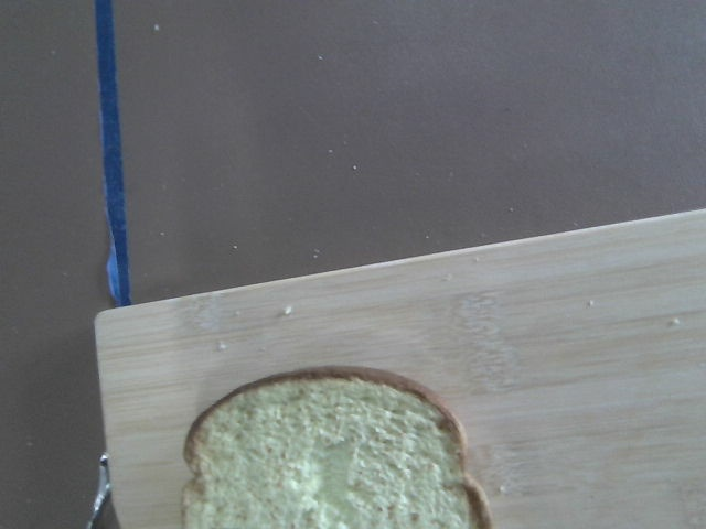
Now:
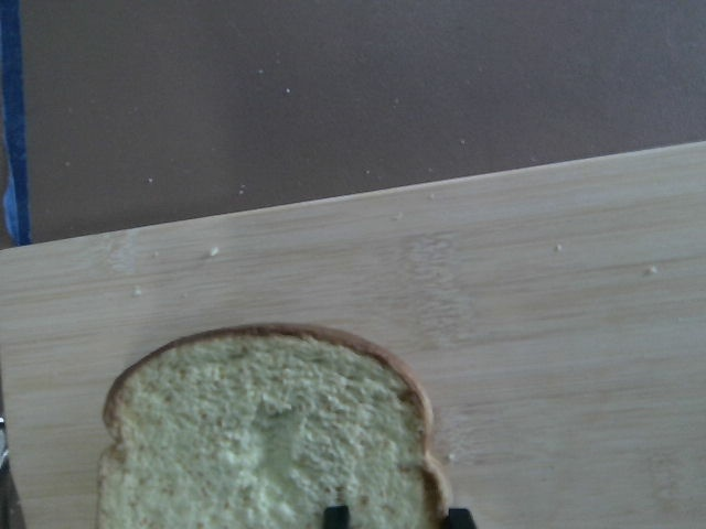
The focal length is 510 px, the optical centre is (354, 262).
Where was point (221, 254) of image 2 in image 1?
[294, 312]
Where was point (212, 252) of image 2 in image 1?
[286, 311]
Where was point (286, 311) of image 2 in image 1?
[352, 361]
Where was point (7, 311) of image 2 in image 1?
[110, 364]
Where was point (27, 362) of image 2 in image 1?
[128, 407]
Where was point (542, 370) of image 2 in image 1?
[580, 411]
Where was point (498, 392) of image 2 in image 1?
[541, 431]
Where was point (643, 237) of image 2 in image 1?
[665, 292]
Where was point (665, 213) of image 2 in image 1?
[684, 270]
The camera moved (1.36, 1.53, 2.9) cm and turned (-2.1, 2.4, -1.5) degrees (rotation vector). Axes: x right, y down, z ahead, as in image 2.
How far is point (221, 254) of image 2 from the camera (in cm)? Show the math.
Same point in image 1: (294, 312)
Lens distortion: small
Corrected for the turn = (294, 312) rotated by (2.1, -2.4, 1.5) degrees = (271, 292)
Disparity in x = 271 - 221 = 50 px
Pixels from centre = 271 - 354 = -83 px
Depth = (focal length * move right - pixels from centre * move ahead) / disparity = (510 * 1.36 - (-83) * 2.9) / 50 = (693.6 - (-240.7)) / 50 = 934.3 / 50 = 18.7 cm
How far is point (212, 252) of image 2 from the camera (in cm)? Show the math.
Same point in image 1: (286, 311)
Lens distortion: small
Corrected for the turn = (286, 311) rotated by (2.1, -2.4, 1.5) degrees = (263, 290)
Disparity in x = 263 - 212 = 51 px
Pixels from centre = 263 - 354 = -91 px
Depth = (focal length * move right - pixels from centre * move ahead) / disparity = (510 * 1.36 - (-91) * 2.9) / 51 = (693.6 - (-263.9)) / 51 = 957.5 / 51 = 18.8 cm
